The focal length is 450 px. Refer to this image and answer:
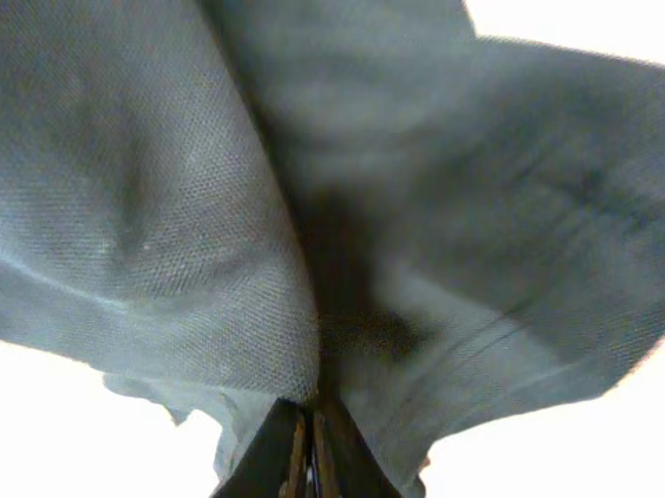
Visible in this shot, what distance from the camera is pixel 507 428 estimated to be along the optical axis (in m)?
0.144

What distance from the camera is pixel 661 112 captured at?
119 mm

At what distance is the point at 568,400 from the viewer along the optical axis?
5.43 inches

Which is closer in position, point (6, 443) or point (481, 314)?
point (481, 314)

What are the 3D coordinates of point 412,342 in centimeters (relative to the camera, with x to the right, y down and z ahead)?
(2.5, 3.0, 14.5)

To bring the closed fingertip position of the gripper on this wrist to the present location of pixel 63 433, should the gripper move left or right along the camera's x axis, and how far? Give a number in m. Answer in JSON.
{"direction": "left", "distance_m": 0.124}

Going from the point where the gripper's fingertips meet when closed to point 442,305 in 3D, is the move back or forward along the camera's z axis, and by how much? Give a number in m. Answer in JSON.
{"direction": "forward", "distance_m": 0.047}

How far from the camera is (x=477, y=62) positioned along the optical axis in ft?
0.415

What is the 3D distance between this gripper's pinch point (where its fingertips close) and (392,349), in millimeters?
57

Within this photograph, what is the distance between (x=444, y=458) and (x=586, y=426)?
0.045 metres

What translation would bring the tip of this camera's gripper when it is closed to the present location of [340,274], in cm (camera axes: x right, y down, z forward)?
(0.8, -2.6, 5.2)

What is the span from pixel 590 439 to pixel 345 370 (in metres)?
0.075

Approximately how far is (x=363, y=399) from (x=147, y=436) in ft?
0.349

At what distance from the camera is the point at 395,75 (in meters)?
0.130

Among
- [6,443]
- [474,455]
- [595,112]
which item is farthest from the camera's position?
[6,443]

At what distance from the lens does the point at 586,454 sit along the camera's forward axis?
0.139m

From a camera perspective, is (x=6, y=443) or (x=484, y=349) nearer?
(x=484, y=349)

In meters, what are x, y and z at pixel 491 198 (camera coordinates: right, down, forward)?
(0.046, -0.015, 0.135)

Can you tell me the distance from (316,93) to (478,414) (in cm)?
11.3

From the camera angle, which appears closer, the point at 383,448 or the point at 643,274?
the point at 643,274

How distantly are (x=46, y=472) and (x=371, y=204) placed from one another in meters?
0.214

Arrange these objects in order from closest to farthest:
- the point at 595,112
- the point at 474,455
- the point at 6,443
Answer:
the point at 595,112 → the point at 474,455 → the point at 6,443

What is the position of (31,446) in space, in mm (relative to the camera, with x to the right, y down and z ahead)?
(-152, 100, 217)

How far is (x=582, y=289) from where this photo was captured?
0.438 ft

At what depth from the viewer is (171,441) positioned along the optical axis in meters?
0.188

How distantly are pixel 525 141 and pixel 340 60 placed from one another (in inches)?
2.29

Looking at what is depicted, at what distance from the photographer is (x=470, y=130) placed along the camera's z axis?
0.430 ft
